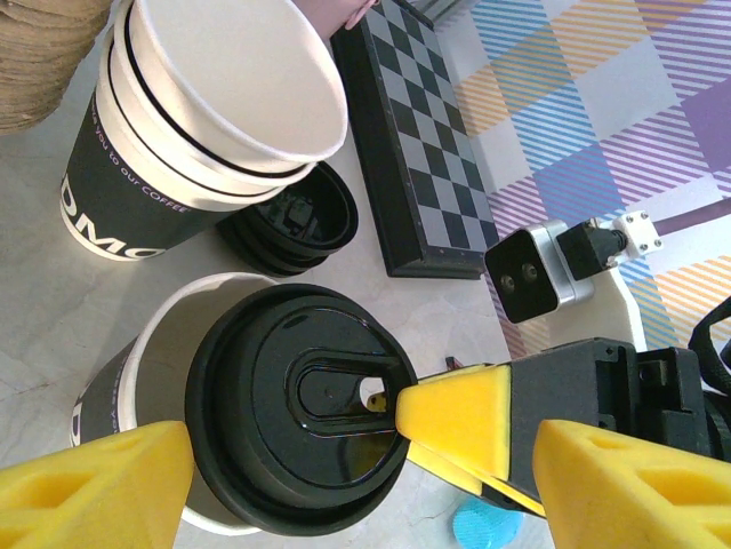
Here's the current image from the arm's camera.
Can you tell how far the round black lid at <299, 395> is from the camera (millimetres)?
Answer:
143 millimetres
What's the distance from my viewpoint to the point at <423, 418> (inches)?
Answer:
5.9 inches
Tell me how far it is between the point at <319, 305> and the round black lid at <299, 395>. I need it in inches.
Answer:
1.2 inches
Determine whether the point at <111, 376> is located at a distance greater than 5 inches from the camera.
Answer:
yes
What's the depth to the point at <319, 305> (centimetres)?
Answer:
15.4 centimetres
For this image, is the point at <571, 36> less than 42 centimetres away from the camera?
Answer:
no
